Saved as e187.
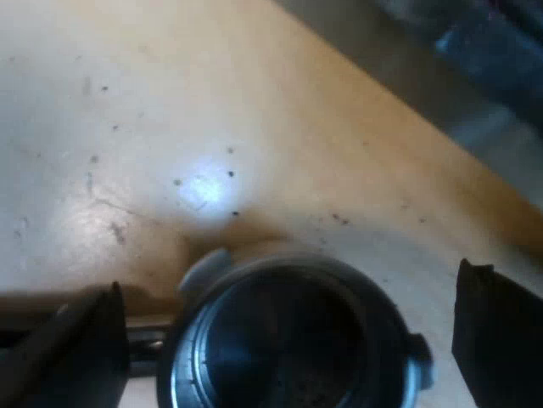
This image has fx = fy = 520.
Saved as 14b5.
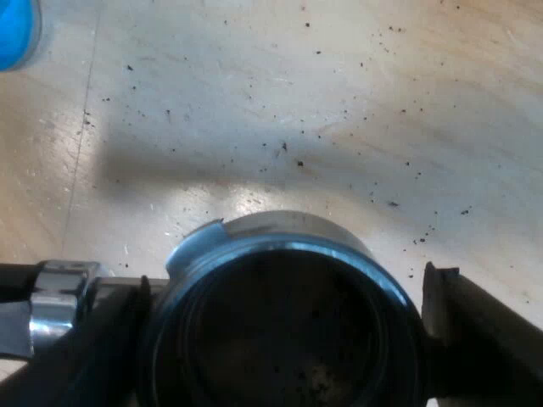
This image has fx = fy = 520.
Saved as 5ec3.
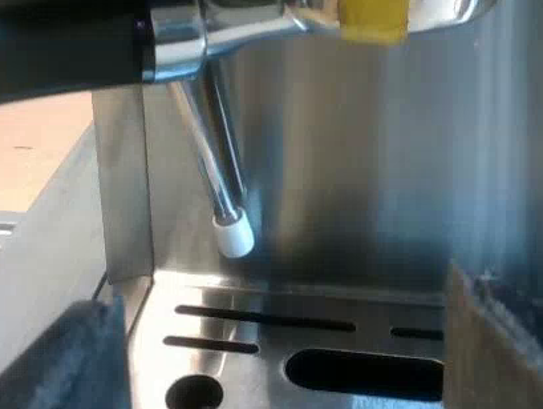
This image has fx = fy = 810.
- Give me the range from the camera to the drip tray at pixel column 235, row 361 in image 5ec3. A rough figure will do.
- Along the camera's viewing axis, the drip tray at pixel column 235, row 361 in image 5ec3 is 278 millimetres out.
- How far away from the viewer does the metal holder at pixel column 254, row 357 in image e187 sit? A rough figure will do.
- The distance from the camera to the metal holder at pixel column 254, row 357 in image e187 comes out to 124 millimetres.
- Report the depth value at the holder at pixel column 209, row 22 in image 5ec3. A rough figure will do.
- The z-distance from the camera to the holder at pixel column 209, row 22 in image 5ec3 is 180 millimetres.
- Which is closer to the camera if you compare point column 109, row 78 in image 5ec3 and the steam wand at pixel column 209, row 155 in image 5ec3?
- Of point column 109, row 78 in image 5ec3 and the steam wand at pixel column 209, row 155 in image 5ec3, nearest the camera position is point column 109, row 78 in image 5ec3.
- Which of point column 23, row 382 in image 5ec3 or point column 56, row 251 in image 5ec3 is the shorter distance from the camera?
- Checking point column 23, row 382 in image 5ec3 against point column 56, row 251 in image 5ec3, the one with less depth is point column 23, row 382 in image 5ec3.
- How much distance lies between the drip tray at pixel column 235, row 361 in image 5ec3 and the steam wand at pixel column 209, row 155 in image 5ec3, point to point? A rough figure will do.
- Taking depth into account, the drip tray at pixel column 235, row 361 in image 5ec3 and the steam wand at pixel column 209, row 155 in image 5ec3 are 71 millimetres apart.
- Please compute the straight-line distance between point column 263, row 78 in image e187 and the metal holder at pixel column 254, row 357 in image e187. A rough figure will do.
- The distance of point column 263, row 78 in image e187 from the metal holder at pixel column 254, row 357 in image e187 is about 76 millimetres.
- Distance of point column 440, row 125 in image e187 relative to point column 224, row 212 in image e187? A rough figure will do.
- The real-world distance between point column 224, row 212 in image e187 and point column 440, row 125 in image e187 is approximately 67 millimetres.
